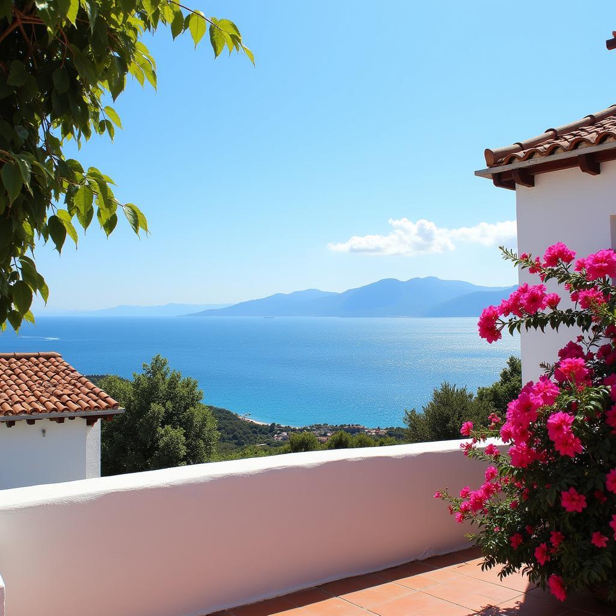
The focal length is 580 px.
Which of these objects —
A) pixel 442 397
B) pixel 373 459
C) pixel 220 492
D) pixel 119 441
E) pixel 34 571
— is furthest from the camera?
pixel 119 441

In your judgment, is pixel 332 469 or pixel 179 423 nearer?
pixel 332 469

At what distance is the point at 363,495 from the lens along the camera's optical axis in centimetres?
355

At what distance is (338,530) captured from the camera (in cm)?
346

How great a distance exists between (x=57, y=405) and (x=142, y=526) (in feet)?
32.5

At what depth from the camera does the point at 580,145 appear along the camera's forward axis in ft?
13.0

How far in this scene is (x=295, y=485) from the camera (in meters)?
3.29

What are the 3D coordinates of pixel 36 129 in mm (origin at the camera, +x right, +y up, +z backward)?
(-868, 571, -1846)

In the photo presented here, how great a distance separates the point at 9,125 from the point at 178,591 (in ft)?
7.72

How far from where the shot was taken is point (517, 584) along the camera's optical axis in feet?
10.7

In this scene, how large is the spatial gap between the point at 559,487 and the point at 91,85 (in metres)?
2.41

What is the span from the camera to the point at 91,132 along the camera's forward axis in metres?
2.32

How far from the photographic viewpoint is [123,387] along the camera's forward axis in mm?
28703

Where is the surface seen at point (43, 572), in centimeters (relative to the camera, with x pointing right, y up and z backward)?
(-116, -116, -253)

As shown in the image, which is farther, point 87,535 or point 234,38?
point 87,535

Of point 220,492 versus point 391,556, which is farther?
point 391,556

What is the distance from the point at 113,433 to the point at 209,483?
26120 mm

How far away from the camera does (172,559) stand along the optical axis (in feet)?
9.53

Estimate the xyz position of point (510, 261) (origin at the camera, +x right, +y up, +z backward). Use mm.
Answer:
(1190, 271, -3387)

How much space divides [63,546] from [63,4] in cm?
223

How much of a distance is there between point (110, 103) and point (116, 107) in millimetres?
41

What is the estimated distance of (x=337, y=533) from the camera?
11.3ft

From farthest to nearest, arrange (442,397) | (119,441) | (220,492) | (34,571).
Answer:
(119,441) > (442,397) > (220,492) > (34,571)
